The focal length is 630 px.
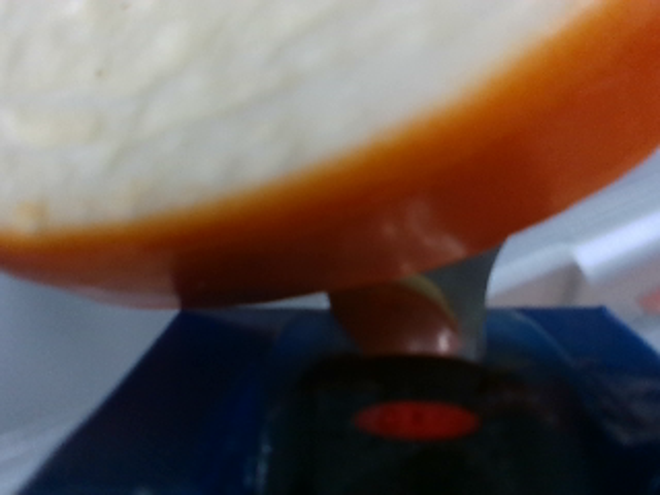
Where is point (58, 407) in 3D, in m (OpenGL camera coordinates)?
(-0.067, -0.038, -0.150)

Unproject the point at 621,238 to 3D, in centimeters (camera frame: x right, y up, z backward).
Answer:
(8.2, 0.2, -18.5)

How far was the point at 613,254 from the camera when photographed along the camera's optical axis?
18.4 cm

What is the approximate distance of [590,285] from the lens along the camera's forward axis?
0.188 meters

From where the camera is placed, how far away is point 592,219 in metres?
0.186

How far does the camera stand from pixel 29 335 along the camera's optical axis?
0.157 metres

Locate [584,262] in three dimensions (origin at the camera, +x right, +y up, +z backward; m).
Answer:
(0.070, -0.005, -0.182)

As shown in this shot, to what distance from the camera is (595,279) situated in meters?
0.186

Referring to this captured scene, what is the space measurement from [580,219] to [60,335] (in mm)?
146

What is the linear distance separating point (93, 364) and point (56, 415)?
0.014 metres

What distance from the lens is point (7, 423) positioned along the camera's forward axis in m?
0.148

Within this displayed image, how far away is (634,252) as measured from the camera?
7.33 inches

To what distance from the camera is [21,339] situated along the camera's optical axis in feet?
0.513

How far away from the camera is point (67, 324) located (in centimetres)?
15.8
